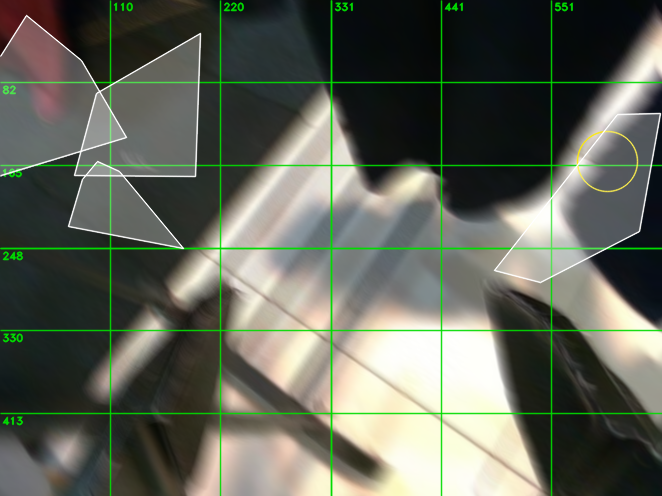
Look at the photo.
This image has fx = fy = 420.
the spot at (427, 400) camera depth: 657 mm.
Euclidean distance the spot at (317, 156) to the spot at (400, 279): 316 mm.
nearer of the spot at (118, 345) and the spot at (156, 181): The spot at (118, 345).
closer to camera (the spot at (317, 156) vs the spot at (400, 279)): The spot at (400, 279).
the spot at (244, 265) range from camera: 798 mm.
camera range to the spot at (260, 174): 867 mm.
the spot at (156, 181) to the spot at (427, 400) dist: 692 mm.
